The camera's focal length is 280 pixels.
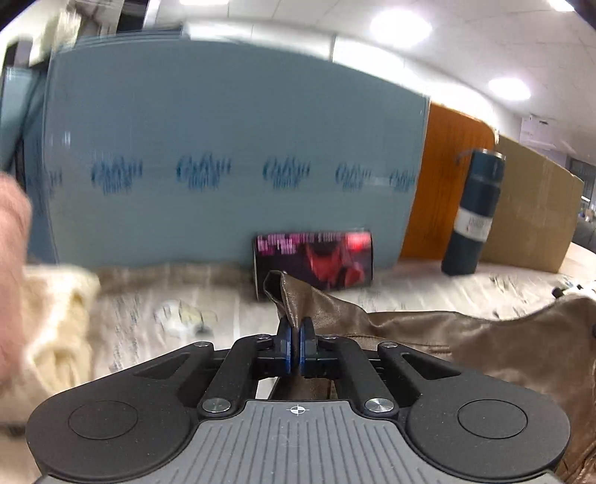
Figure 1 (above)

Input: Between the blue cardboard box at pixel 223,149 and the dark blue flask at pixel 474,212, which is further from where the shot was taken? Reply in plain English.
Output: The farther one is the dark blue flask.
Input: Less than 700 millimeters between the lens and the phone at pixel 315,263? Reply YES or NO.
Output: YES
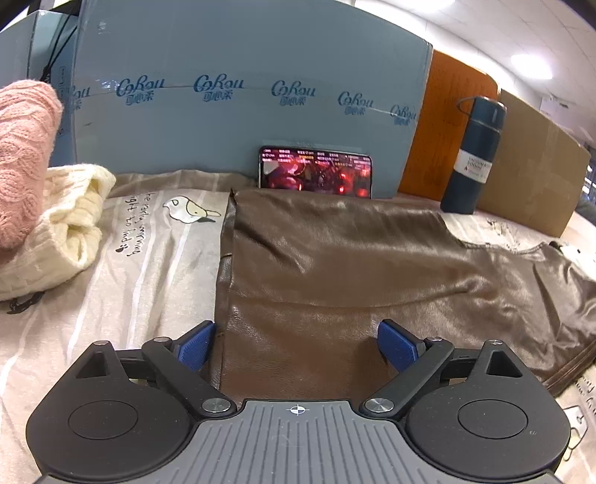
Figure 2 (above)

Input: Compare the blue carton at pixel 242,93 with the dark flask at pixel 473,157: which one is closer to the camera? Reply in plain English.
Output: The blue carton.
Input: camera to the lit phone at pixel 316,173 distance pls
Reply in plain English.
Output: About 332 millimeters.
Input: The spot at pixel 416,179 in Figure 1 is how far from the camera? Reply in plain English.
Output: I'd say 372 millimeters.
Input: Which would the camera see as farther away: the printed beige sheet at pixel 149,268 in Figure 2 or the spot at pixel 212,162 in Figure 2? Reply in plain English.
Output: The spot at pixel 212,162 in Figure 2 is more distant.
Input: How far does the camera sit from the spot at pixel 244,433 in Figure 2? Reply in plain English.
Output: Depth: 51 millimeters.
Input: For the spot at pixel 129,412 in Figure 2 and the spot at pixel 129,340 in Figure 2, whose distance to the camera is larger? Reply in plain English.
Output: The spot at pixel 129,340 in Figure 2, it's more distant.
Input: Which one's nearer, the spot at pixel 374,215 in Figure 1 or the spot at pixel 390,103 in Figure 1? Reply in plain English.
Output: Closer: the spot at pixel 390,103 in Figure 1
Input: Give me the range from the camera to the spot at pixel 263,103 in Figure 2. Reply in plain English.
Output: Close to 275 millimeters.
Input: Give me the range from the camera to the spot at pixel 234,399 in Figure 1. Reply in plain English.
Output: It's 62 millimeters away.
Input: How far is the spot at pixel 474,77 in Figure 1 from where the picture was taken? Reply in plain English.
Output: Maybe 3121 millimeters.
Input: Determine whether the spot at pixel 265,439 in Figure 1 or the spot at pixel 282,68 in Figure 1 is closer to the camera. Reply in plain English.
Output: The spot at pixel 265,439 in Figure 1 is the nearer one.
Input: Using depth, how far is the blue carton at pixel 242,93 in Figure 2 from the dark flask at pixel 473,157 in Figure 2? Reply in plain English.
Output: Approximately 362 millimeters.
